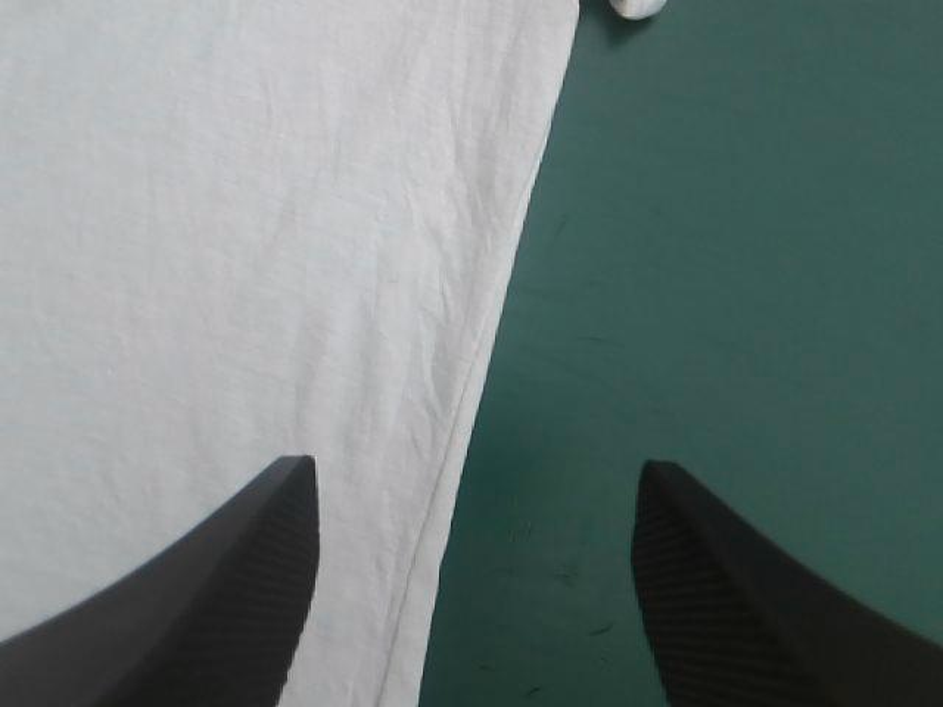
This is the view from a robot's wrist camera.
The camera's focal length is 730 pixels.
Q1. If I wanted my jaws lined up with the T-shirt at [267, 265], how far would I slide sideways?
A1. 3 inches to the left.

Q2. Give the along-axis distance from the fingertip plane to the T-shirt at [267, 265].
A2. About 6 inches.

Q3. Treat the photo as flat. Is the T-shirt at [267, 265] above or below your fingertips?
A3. Above.

